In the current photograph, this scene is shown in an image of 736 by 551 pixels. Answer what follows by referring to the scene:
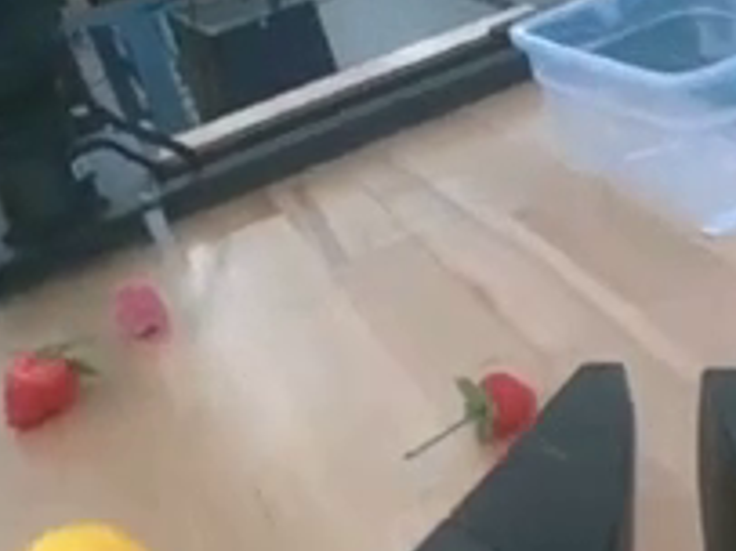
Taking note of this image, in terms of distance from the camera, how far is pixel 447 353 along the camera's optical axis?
0.519m

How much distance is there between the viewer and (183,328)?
25.08 inches

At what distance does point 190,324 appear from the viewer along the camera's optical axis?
638mm

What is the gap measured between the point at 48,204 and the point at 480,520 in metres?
0.713

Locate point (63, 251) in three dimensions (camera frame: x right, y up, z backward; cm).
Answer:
(-17.9, 1.5, -75.6)

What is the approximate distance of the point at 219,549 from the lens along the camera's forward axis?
44.9 cm

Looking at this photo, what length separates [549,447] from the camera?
0.085 metres

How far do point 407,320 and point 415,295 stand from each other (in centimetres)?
2.4

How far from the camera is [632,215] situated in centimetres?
58.5

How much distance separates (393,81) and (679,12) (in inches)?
9.69

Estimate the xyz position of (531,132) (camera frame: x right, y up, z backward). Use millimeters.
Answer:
(105, 91, -737)

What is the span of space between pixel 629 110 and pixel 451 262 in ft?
0.409

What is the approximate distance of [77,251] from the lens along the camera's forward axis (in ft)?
2.500

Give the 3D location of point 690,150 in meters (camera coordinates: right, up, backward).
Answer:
(0.142, 0.055, -0.500)

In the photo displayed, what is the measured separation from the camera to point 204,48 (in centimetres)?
275.1

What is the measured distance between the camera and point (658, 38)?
0.662 metres

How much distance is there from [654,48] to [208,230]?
0.299 m

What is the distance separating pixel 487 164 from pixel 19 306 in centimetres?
29.4
